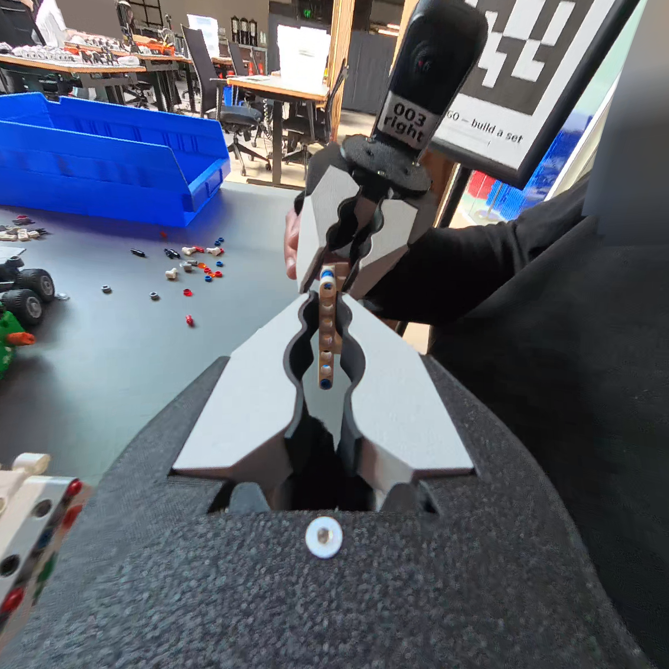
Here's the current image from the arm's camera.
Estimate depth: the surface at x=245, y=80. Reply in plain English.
Around 2.291 m.

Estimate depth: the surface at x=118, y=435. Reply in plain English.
Around 0.192 m.

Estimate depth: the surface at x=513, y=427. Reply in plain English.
Around 0.253 m.

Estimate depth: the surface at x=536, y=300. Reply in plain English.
Around 0.294 m.

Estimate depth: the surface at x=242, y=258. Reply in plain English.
Around 0.376 m.

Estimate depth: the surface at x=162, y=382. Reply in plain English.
Around 0.226 m.

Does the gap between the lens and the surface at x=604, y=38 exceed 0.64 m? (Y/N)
N

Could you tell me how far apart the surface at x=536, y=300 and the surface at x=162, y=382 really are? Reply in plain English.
The distance is about 0.342 m.

